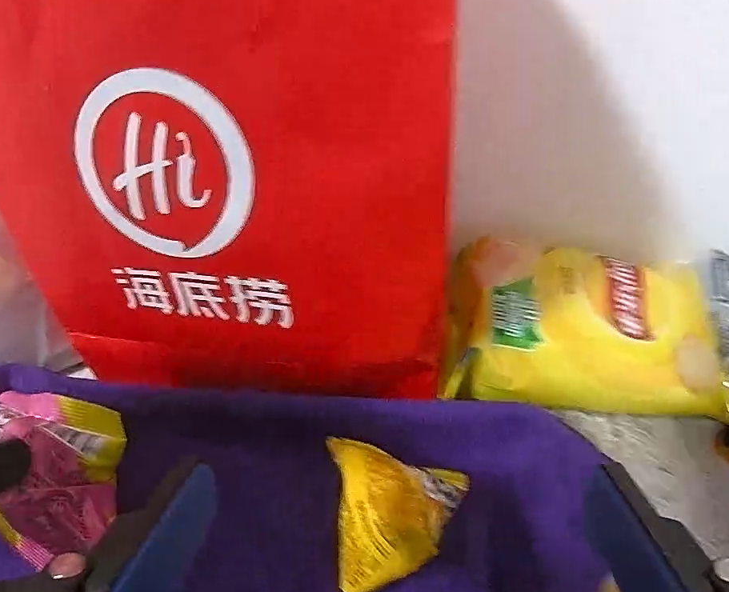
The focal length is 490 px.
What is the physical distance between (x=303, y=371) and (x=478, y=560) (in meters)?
0.121

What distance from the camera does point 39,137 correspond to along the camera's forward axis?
0.560 feet

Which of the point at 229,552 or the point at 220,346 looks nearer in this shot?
the point at 229,552

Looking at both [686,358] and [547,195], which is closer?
[686,358]

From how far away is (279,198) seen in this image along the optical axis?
174 millimetres

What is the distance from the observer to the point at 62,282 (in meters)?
0.232

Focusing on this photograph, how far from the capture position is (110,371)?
0.904 feet

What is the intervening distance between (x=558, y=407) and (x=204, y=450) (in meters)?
0.193

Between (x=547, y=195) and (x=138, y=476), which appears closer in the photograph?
(x=138, y=476)

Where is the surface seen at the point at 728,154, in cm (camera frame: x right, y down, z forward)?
(23.8, -10.0, 25.3)

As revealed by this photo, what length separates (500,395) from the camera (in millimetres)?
242

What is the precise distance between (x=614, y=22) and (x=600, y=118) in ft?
0.203

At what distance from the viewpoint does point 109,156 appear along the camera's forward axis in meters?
0.174

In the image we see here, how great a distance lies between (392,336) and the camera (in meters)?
0.211

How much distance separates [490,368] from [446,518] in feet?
0.257

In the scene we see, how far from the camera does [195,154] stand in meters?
0.168

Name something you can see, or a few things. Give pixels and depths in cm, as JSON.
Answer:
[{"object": "small yellow foil packet", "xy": [385, 519], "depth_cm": 17.2}]

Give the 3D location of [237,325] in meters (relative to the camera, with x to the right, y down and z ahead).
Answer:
(-0.059, 0.013, 0.225)
